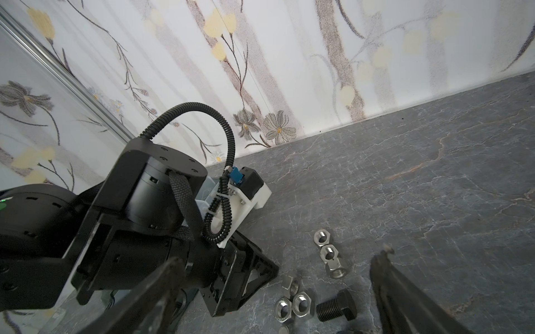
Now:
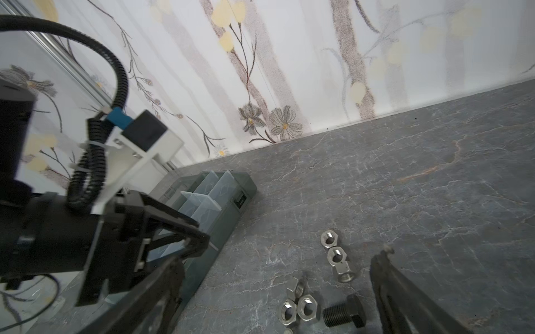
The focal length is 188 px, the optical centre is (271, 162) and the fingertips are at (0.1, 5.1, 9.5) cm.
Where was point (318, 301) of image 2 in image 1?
[312, 298]
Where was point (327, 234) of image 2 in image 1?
[320, 233]
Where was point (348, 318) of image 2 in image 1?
[340, 311]
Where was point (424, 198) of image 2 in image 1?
[410, 194]
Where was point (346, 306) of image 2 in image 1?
[337, 301]
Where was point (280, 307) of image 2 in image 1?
[276, 305]
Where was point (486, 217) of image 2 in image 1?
[467, 210]
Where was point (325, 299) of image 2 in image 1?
[318, 295]
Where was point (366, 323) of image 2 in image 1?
[356, 316]
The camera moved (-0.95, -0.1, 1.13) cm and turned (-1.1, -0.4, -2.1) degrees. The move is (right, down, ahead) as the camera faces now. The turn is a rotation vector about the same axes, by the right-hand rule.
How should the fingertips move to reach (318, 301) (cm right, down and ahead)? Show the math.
Same point in image 1: (312, 298)
Lens distortion: small
With the camera's turn undone = (312, 298) rotated by (1.1, 0.4, 2.1) degrees = (308, 294)
Parallax in x = 308 - 318 = -10 px
Pixels from centre = 308 - 271 = 37 px
Depth = (focal length * move right - pixels from centre * move ahead) / parallax = (188 * (-0.95) - 37 * 1.13) / (-10) = (-178.6 - 41.81) / (-10) = -220.41 / (-10) = 22.0 cm
Right of the camera: about 5.5 cm
Down from the camera: about 15.2 cm
From the fingertips = (right, down, depth) - fingertips = (5.5, 15.2, 22.0) - (0.1, 5.1, 9.5) = (5.4, 10.1, 12.5) cm
Between the fingers? no
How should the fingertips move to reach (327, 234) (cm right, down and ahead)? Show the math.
Same point in image 1: (320, 233)
Lens distortion: small
With the camera's turn undone = (320, 233) rotated by (1.1, 0.4, 2.1) degrees = (318, 231)
Parallax in x = 318 - 327 = -9 px, too small to triangulate
Depth: about 27.5 cm
Right of the camera: about 8.1 cm
Down from the camera: about 9.9 cm
From the fingertips = (right, down, depth) - fingertips = (8.1, 9.9, 27.5) - (0.1, 5.1, 9.5) = (8.0, 4.8, 18.0) cm
Between the fingers? no
